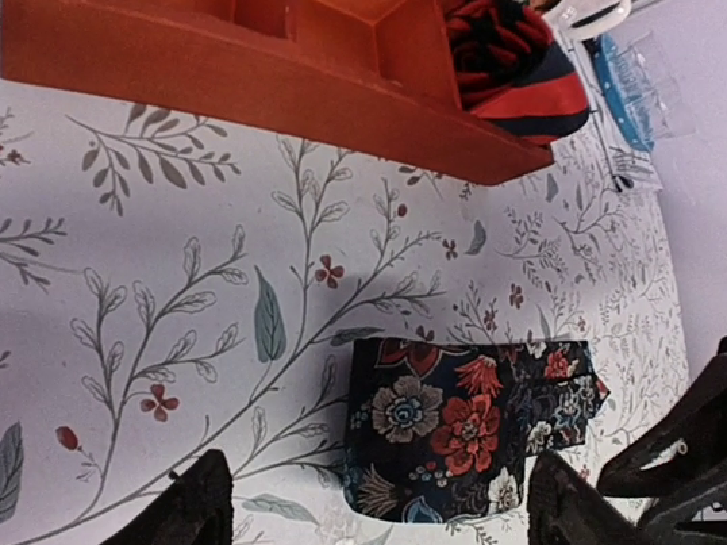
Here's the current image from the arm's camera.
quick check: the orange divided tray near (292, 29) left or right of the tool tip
Left
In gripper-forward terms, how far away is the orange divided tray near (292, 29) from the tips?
4 in
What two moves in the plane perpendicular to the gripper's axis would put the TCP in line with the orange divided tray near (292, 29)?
1 in left; 4 in up
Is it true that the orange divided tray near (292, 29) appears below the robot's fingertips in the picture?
No
